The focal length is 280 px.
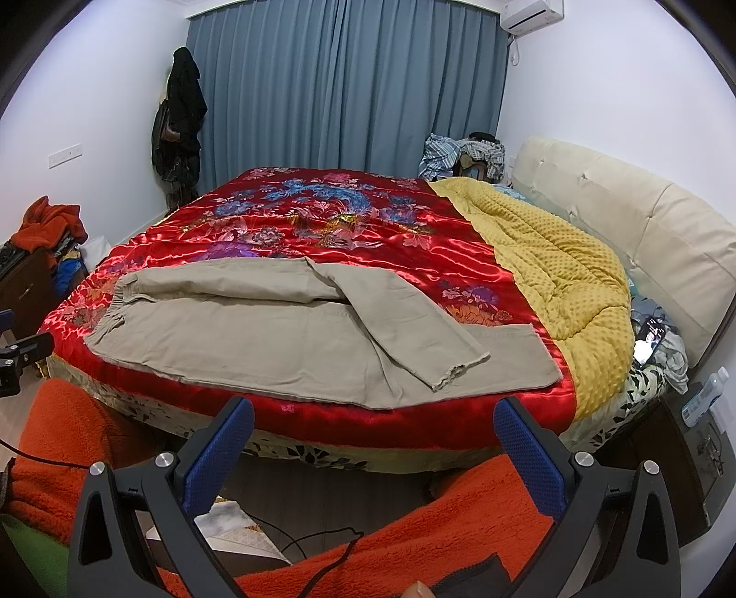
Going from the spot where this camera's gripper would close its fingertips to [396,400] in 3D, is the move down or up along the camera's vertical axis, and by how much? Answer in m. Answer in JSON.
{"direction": "down", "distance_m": 0.070}

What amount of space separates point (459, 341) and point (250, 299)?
0.369 metres

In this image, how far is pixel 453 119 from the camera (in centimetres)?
211.8

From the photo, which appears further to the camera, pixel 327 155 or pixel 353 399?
pixel 327 155

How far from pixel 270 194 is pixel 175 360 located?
3.540ft

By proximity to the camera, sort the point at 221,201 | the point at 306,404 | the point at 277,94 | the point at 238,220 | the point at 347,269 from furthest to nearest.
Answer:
the point at 277,94, the point at 221,201, the point at 238,220, the point at 347,269, the point at 306,404

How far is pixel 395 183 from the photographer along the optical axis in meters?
1.570

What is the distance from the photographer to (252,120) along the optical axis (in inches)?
79.68

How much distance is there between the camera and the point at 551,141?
4.852ft

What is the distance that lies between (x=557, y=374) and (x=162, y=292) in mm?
764

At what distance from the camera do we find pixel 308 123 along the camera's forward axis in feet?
6.939

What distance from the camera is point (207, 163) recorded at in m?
2.196

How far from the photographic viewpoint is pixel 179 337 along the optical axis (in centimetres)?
38.2

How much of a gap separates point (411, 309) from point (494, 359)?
0.529ft

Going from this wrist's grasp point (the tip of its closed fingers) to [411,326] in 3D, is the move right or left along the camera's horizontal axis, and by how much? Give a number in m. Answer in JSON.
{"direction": "right", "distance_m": 0.061}

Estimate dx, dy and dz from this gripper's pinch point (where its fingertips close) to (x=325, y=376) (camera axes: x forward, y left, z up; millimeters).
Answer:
(229, 61, -43)

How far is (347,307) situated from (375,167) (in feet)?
7.431

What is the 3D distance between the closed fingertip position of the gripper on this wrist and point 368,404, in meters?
0.217

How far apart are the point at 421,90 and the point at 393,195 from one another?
1.574 meters

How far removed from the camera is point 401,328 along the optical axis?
17.25 inches

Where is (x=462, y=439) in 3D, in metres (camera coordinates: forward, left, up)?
(0.351, -0.124, -0.171)

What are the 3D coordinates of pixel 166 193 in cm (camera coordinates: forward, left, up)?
(203.6, 201.9, 118.9)

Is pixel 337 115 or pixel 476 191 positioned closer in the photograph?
pixel 476 191

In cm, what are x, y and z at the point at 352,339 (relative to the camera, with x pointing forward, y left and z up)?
(41.9, 3.0, -3.7)

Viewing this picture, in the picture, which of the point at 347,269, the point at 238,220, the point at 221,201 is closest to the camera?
the point at 347,269

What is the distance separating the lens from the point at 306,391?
33.4cm
